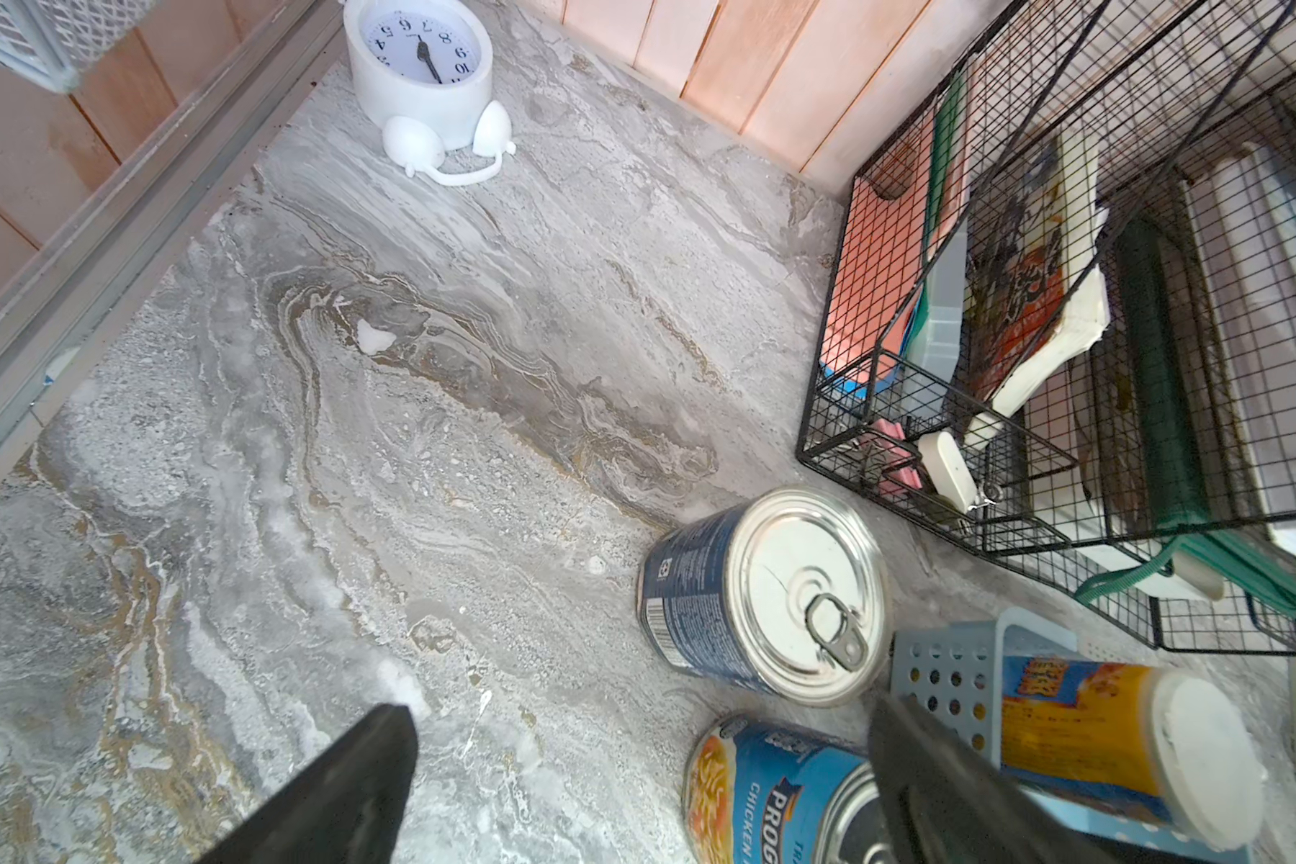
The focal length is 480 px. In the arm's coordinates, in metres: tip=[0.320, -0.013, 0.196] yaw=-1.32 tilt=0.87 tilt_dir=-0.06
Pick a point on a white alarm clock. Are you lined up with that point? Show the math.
White alarm clock: at (417, 43)
Spot straight below the gripper: (523, 661)
Offset right in the picture ≈ -0.100 m
Offset up in the picture ≈ 0.348 m
Picture right, in the arm's axes = (cos(yaw), sin(yaw)) = (cos(-1.32), sin(-1.32)) = (0.248, -0.969)
Picture up, in the arm's axes = (-sin(yaw), cos(yaw)) = (0.969, 0.248)
Move = offset right × picture right + offset up × picture up = -0.100 × (0.248, -0.969) + 0.348 × (0.969, 0.248) = (0.312, 0.183) m
Target = tip + move = (0.320, -0.013) + (0.312, 0.183) = (0.632, 0.170) m
Length of the move = √(0.312² + 0.183²) = 0.362 m
Lined up (within 0.02 m)? 0.362 ≥ 0.02, so no
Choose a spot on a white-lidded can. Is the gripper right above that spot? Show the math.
White-lidded can: at (763, 595)
Spot straight below the gripper: (523, 661)
Offset right in the picture ≈ 0.082 m
Offset up in the picture ≈ 0.026 m
Picture right, in the arm's axes = (cos(yaw), sin(yaw)) = (cos(-1.32), sin(-1.32)) = (0.248, -0.969)
Picture up, in the arm's axes = (-sin(yaw), cos(yaw)) = (0.969, 0.248)
Move = offset right × picture right + offset up × picture up = 0.082 × (0.248, -0.969) + 0.026 × (0.969, 0.248) = (0.046, -0.073) m
Target = tip + move = (0.320, -0.013) + (0.046, -0.073) = (0.366, -0.086) m
Length of the move = √(0.046² + (-0.073)²) = 0.086 m
Lined up (within 0.02 m)? 0.086 ≥ 0.02, so no
